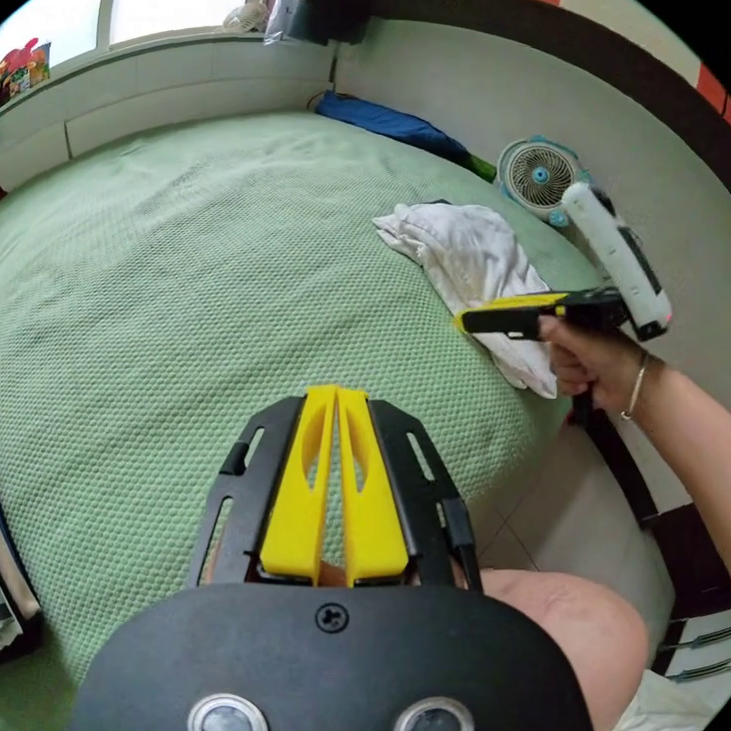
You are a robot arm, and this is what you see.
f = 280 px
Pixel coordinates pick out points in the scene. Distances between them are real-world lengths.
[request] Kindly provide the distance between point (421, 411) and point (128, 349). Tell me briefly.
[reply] Roughly 333 mm.
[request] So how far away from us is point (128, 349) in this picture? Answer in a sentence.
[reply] I'd say 245 mm.
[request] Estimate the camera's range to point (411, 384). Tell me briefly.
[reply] 302 mm from the camera.
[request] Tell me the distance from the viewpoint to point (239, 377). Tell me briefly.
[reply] Close to 264 mm.
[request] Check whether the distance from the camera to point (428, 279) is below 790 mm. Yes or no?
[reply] Yes
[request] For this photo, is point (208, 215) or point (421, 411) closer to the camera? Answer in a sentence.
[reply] Point (421, 411) is nearer.
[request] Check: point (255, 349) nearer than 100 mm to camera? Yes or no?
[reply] No
